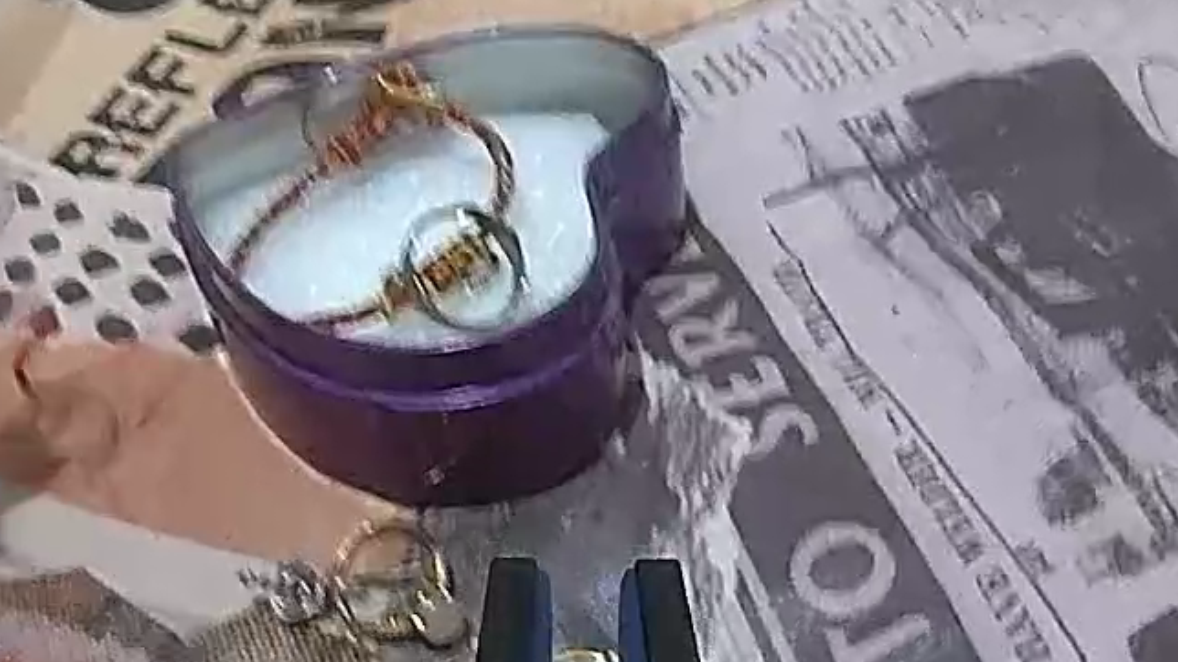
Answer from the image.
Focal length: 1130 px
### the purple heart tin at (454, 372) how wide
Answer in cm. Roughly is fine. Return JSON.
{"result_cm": 9}

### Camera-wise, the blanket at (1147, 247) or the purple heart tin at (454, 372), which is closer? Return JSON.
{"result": "purple heart tin"}

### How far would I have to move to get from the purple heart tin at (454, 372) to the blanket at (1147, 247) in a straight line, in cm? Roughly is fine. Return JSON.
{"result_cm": 15}

